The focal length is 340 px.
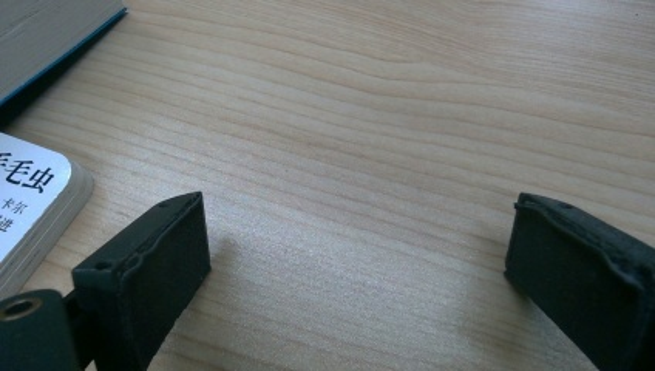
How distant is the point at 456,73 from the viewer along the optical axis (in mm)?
131

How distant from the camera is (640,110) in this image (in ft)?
0.398

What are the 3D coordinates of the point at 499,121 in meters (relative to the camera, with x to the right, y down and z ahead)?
(0.062, -0.023, 0.120)

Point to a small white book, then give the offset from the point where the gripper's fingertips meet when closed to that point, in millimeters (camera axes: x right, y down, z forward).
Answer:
[31, 195], offset (-95, -4, -16)

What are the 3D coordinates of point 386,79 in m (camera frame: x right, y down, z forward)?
(0.023, -0.041, 0.130)

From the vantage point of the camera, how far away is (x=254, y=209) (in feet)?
0.346

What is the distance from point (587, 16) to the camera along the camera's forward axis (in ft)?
0.478

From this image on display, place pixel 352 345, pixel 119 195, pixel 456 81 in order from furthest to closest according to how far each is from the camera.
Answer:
pixel 456 81
pixel 119 195
pixel 352 345

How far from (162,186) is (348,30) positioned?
0.098 m

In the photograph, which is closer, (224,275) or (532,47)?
(224,275)

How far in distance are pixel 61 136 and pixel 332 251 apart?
10.6 cm

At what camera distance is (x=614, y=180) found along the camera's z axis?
108 millimetres

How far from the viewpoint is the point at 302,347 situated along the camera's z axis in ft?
0.286

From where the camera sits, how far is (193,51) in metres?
0.138

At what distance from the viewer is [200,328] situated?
0.089 metres

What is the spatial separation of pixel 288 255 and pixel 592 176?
10.2 centimetres

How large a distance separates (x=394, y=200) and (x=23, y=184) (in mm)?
111

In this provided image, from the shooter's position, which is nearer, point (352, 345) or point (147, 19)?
point (352, 345)
